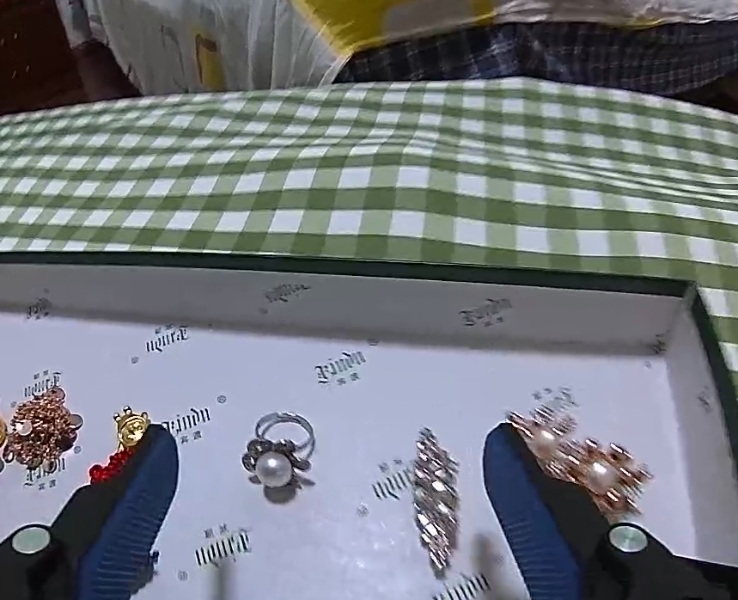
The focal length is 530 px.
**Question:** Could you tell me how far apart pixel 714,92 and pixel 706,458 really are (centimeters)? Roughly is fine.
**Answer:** 108 cm

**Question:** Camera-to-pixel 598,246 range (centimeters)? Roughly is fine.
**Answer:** 23 cm

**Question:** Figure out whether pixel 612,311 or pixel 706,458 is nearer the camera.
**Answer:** pixel 706,458

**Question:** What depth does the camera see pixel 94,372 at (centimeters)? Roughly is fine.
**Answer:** 19 cm

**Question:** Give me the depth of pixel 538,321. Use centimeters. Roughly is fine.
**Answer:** 19 cm

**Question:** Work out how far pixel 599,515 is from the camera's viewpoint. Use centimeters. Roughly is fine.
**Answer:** 8 cm

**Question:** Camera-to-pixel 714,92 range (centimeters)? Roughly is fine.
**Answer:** 88 cm

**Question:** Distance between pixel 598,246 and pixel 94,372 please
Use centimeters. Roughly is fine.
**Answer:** 23 cm

